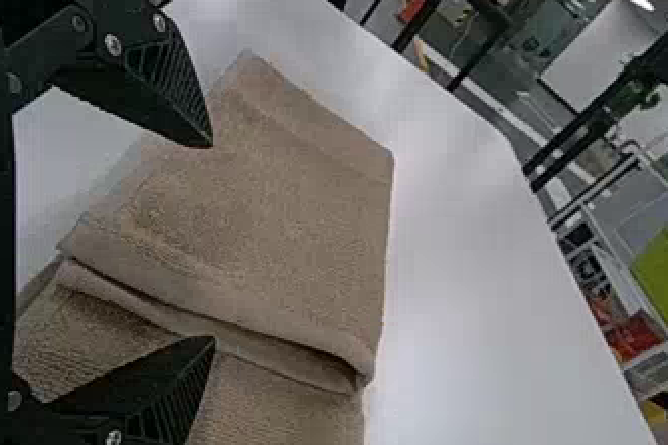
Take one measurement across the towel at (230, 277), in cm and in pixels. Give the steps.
Physical size ≈ 16.6 cm
Edges: (108, 195), (373, 375)
Apparent size = √((373 − 108)² + (375 − 195)²) = 320 px
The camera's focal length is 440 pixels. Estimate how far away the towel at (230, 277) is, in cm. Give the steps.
Depth = focal length × physical size / apparent size = 440 × 16.6 / 320 = 22.8 cm
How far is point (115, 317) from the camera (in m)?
0.19
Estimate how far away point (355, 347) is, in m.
0.23
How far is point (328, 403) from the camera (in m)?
0.23
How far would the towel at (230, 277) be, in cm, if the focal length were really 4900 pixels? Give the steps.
Depth = focal length × physical size / apparent size = 4900 × 16.6 / 320 = 254.2 cm
